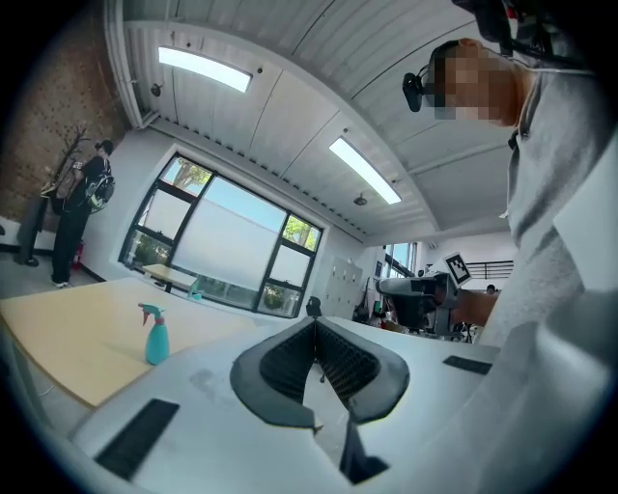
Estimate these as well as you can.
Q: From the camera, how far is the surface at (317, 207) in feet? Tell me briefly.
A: 9.9 ft.
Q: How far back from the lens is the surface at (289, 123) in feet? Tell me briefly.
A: 4.9 ft from the camera.
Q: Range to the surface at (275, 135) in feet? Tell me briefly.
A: Roughly 5.6 ft.
